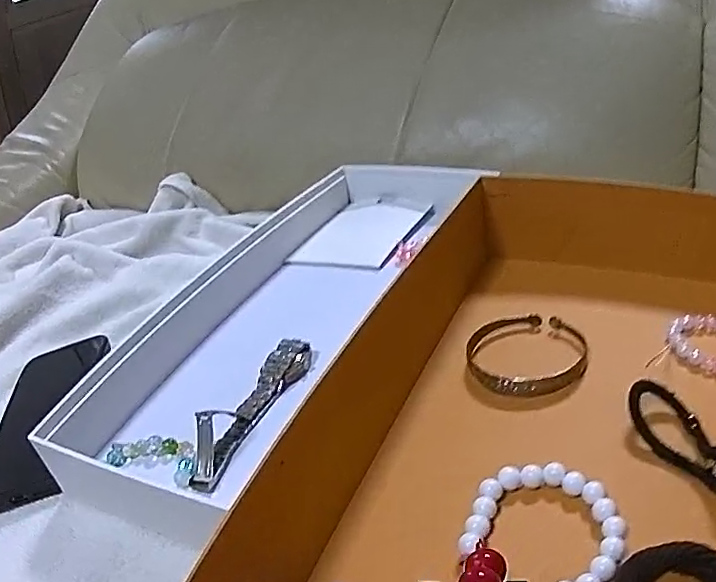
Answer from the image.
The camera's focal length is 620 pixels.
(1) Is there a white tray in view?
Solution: yes
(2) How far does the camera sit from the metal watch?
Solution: Depth: 29.9 centimetres.
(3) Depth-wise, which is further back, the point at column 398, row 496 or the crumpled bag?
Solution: The camera can't see the crumpled bag from here.
